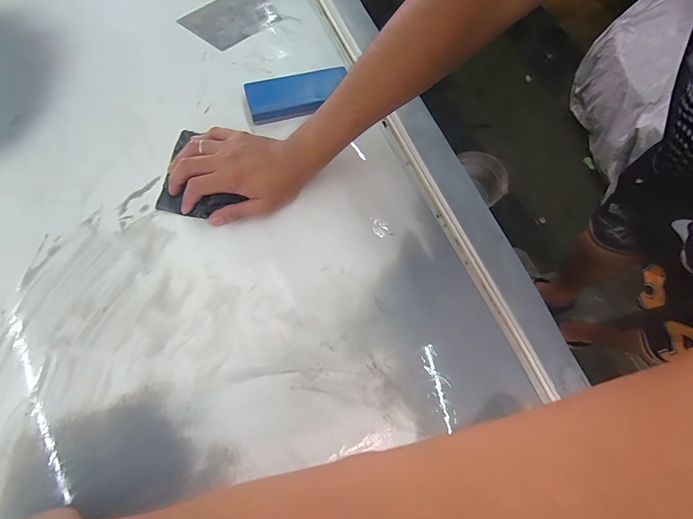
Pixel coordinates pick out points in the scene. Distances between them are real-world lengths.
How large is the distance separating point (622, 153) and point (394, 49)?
1862 mm

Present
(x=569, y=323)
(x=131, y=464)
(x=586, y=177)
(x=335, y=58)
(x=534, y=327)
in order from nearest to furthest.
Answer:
(x=131, y=464)
(x=534, y=327)
(x=335, y=58)
(x=569, y=323)
(x=586, y=177)

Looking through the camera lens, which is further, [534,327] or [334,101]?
[534,327]

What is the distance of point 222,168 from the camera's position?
0.377m

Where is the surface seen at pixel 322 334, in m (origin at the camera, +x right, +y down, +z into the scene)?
(-0.027, 0.088, 0.388)

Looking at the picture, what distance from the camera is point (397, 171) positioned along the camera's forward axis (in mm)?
451

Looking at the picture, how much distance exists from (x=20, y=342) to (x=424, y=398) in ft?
1.481

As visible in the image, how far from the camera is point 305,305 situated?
391 millimetres

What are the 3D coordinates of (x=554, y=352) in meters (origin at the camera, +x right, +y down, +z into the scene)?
(0.279, 0.125, 0.447)

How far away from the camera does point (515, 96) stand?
1901 millimetres

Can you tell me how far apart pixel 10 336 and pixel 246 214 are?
0.287 meters

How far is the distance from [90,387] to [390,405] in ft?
1.076

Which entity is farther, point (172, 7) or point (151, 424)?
point (172, 7)

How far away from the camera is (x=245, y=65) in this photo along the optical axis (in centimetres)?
48.2

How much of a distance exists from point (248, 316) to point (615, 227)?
68.3 cm

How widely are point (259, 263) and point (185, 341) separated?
119 mm

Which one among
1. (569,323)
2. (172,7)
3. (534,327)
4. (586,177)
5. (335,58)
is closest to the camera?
(534,327)

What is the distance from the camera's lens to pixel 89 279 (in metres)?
0.387

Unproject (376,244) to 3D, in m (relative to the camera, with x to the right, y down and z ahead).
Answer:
(0.038, -0.019, 0.419)

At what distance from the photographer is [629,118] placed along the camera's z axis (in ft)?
4.989

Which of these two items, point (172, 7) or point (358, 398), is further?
point (172, 7)

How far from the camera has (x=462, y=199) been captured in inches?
18.00

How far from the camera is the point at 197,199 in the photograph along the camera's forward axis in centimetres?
38.5
